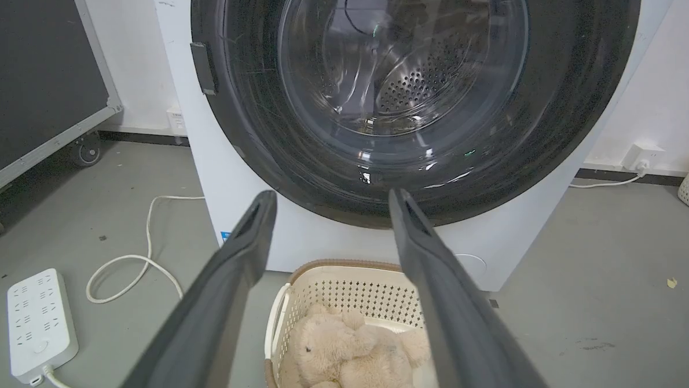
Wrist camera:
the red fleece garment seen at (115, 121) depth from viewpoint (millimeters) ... Red fleece garment not visible
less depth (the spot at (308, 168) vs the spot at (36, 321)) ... spot at (308, 168)
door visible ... True
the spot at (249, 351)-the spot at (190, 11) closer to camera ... spot at (190, 11)
